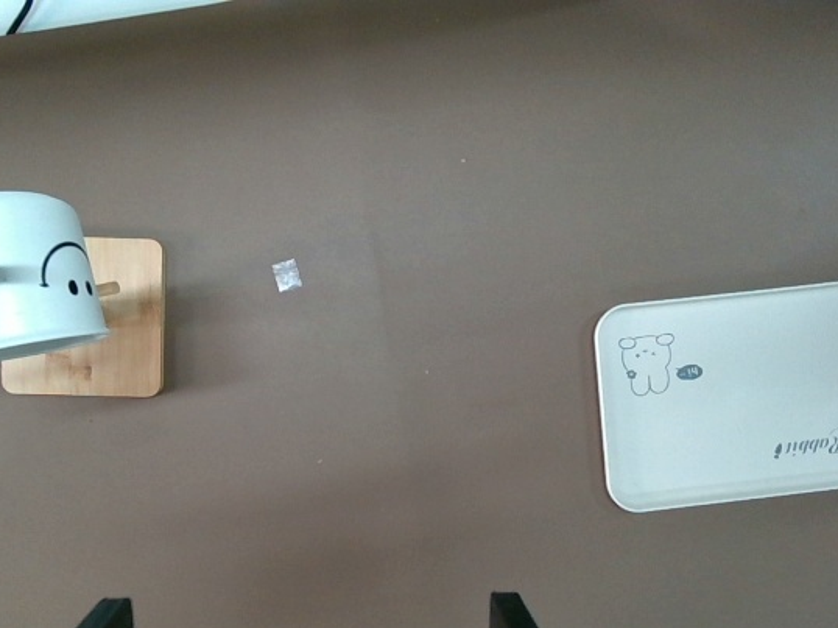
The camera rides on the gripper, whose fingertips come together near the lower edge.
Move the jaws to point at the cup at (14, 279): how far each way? 18.0 centimetres left and 10.3 centimetres up, roughly.
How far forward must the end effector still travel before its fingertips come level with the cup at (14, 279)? 18.1 centimetres ahead.
